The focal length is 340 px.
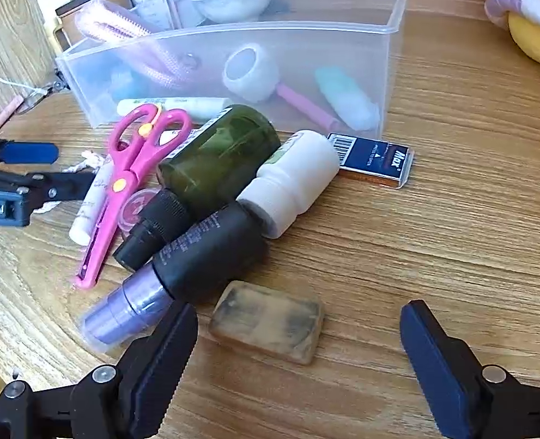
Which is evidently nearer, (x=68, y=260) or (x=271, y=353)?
(x=271, y=353)

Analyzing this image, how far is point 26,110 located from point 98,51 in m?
0.31

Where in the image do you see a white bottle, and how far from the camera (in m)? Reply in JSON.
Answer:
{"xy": [298, 181], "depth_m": 0.145}

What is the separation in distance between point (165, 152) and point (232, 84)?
0.187ft

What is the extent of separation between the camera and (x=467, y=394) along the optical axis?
0.06m

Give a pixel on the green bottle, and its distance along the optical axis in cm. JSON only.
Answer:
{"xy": [222, 154], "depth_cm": 14.8}

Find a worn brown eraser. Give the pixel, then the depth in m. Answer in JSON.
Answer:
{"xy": [268, 320], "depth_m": 0.120}

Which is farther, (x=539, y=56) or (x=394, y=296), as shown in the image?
(x=539, y=56)

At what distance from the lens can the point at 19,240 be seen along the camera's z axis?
19.9 centimetres

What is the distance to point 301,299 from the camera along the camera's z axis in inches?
4.88

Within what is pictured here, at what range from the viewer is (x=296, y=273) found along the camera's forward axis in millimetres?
143

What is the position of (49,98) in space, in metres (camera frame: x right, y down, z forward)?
(-0.319, -0.171, 0.386)

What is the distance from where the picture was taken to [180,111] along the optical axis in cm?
20.7

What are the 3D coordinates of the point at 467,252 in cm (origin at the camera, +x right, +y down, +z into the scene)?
(8.7, 1.5, 13.1)

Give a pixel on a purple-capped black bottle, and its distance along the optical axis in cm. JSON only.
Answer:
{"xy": [173, 280], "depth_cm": 12.5}

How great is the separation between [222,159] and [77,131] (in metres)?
0.23

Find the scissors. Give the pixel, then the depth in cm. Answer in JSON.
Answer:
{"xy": [123, 181], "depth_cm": 18.4}

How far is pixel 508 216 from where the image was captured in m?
0.14

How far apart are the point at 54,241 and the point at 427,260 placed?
21.6 cm

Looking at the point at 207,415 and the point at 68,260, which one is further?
the point at 68,260

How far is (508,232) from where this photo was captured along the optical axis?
13.2 centimetres

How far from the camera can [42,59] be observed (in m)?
0.42

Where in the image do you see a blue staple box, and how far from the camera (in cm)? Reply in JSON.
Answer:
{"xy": [374, 160], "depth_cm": 16.8}
